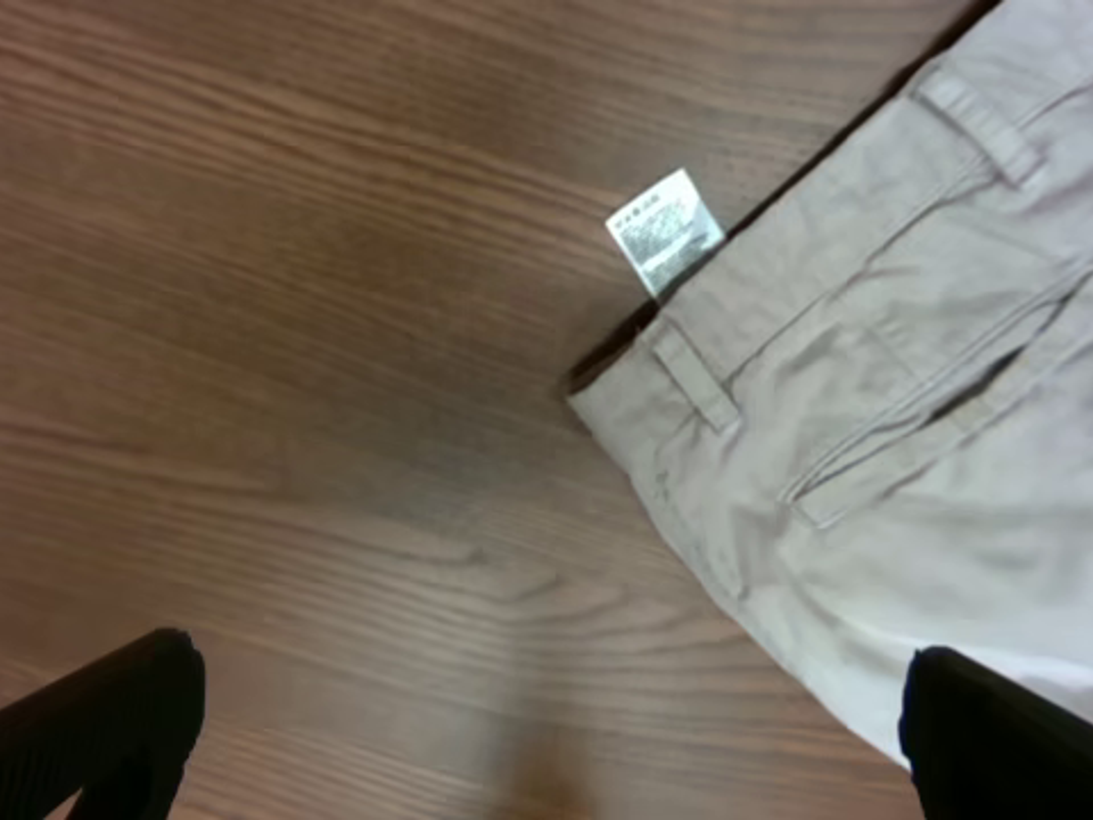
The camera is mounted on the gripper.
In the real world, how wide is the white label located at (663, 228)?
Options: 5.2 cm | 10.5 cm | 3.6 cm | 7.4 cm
3.6 cm
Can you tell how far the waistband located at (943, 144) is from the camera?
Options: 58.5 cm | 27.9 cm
27.9 cm
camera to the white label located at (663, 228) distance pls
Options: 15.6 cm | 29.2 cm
29.2 cm
